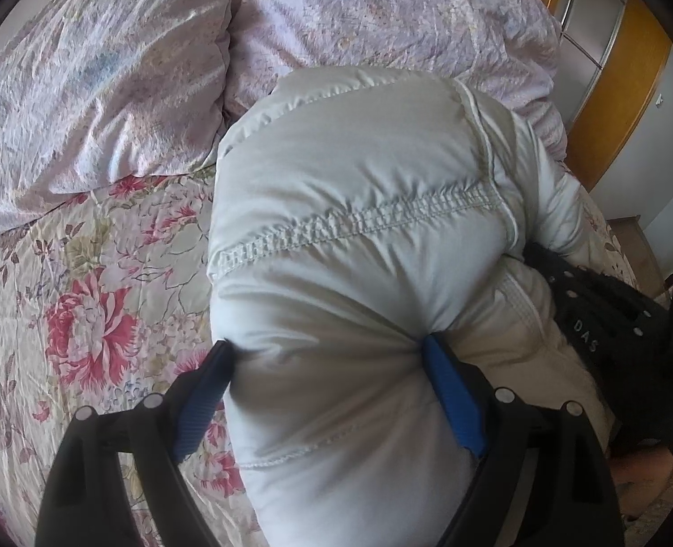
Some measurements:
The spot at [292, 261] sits 4.0 inches from the camera.
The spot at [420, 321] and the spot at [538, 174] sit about 4.9 inches from each other.
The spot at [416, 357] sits 4.2 inches from the camera.
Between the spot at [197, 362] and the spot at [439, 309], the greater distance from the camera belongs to the spot at [197, 362].
